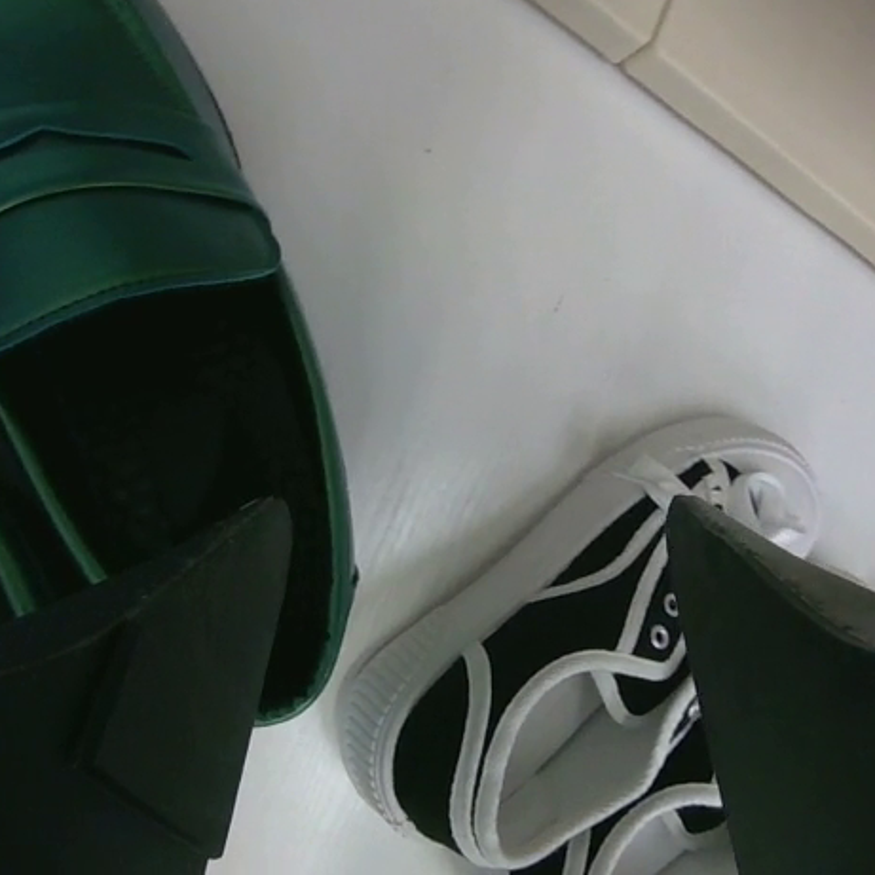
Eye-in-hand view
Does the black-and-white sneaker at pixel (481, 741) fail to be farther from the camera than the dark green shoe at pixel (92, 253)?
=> No
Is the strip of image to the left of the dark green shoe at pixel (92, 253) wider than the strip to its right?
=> No
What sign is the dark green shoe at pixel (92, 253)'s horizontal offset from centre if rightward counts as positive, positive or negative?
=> Negative
